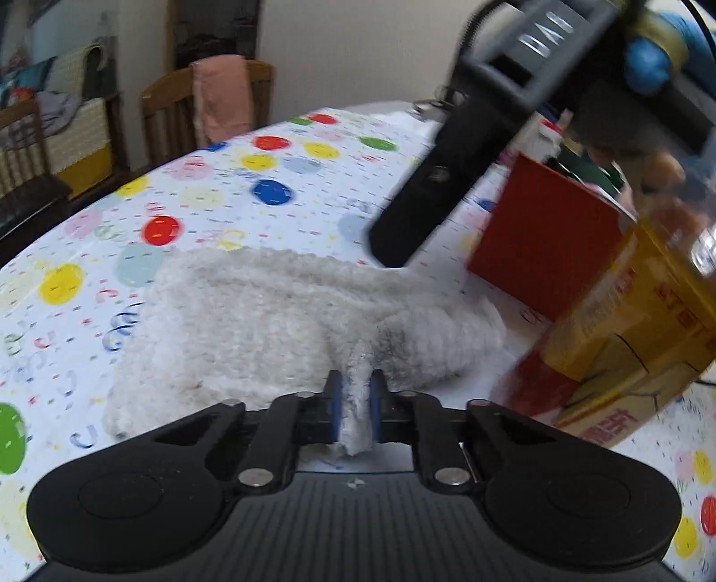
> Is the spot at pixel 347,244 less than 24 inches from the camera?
Yep.
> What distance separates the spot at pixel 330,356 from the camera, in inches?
6.1 inches.
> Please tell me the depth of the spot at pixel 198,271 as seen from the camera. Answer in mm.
194 millimeters.
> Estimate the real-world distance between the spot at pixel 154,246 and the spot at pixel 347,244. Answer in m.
0.145 meters.
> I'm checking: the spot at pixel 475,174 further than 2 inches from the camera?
Yep.
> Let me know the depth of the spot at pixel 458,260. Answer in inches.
10.2 inches.
